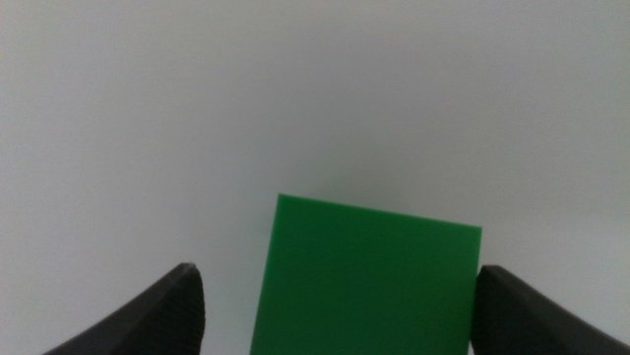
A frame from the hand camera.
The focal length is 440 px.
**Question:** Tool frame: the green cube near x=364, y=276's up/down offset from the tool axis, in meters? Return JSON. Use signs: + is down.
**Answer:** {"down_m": -0.010}

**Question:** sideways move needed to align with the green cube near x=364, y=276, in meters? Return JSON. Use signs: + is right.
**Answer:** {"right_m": 0.007}

